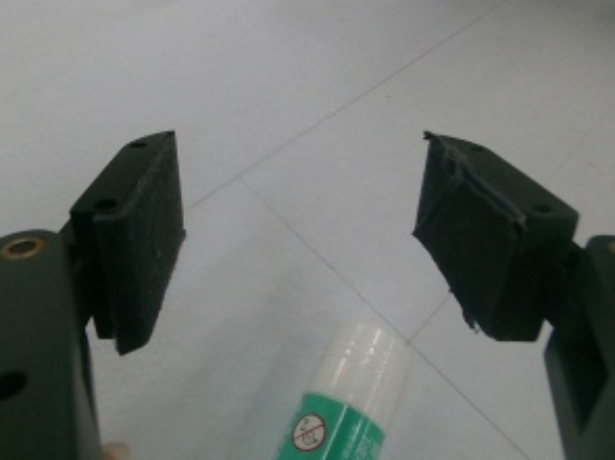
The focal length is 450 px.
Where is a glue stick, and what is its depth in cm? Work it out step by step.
Position in the image: (340, 423)
Edge pixels: (311, 385), (387, 419)
Span in pixels = sqrt((387 - 311)^2 + (419 - 385)^2) = 83 px
Actual span ≈ 2.3 cm
Depth = focal length * actual span / span in pixels = 450 * 2.3 / 83 = 12.5 cm
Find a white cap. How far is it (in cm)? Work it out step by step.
Position in the image: (361, 373)
Edge pixels: (328, 352), (401, 388)
Span in pixels = sqrt((401 - 328)^2 + (388 - 352)^2) = 81 px
Actual span ≈ 2.3 cm
Depth = focal length * actual span / span in pixels = 450 * 2.3 / 81 = 12.8 cm
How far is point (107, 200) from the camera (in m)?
0.08
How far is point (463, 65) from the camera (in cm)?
25.1
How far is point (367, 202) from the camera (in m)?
0.19
